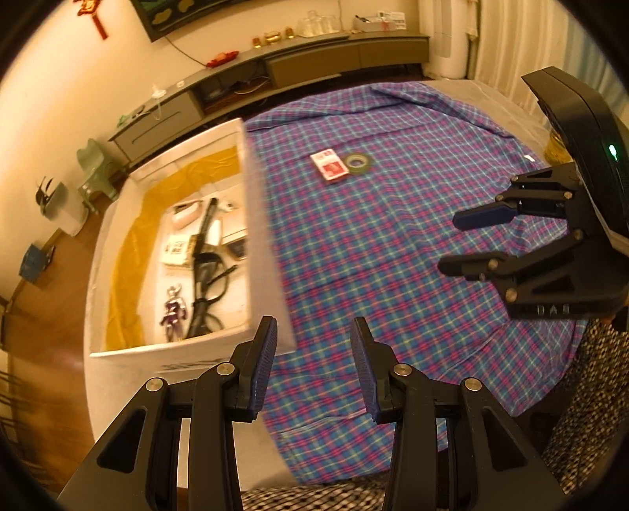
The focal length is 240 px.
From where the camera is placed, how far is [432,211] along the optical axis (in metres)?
0.304

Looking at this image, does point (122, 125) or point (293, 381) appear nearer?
point (293, 381)

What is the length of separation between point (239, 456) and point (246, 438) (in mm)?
29

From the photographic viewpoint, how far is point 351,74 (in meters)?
1.261

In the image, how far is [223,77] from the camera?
118.6cm

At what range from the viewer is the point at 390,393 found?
0.221 ft

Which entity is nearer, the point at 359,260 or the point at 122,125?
the point at 359,260

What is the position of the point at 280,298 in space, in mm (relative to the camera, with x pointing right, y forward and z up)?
(-33, 264, -41)

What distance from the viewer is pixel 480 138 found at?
33.9 centimetres

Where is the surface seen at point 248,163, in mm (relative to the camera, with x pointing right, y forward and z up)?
(-75, 269, 117)

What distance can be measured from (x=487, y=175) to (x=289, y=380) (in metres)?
0.430

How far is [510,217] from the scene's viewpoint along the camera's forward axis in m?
0.133

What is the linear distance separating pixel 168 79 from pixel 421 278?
1.777 metres

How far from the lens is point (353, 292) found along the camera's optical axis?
27.8 cm

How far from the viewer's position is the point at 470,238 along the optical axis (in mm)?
273

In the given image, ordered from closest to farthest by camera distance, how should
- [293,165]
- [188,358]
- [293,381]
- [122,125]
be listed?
[188,358]
[293,381]
[293,165]
[122,125]

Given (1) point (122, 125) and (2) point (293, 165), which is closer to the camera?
(2) point (293, 165)

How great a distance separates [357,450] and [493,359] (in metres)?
0.182

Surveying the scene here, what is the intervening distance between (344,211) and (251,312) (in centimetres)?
21.9

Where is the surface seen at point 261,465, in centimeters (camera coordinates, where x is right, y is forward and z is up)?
(-5.6, 19.9, -23.6)

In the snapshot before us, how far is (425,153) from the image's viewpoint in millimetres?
356

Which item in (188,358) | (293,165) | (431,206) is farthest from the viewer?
(293,165)

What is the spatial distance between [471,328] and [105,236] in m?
0.754
